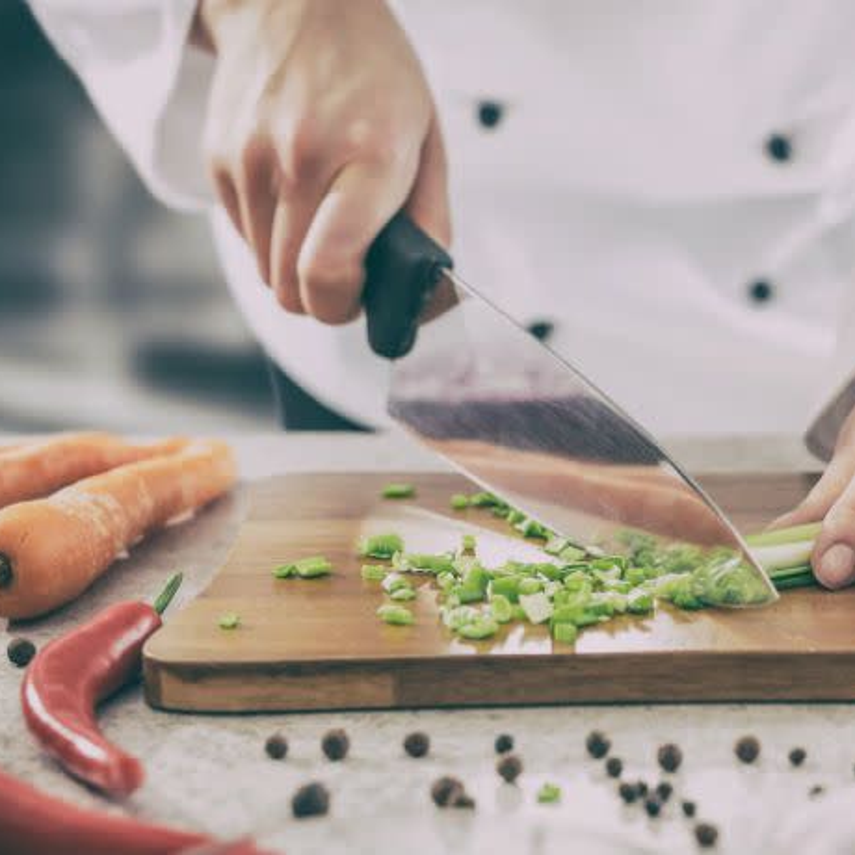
- Estimate depth: the whole carrot at (x=86, y=528). No need to be exact.
- 971 mm
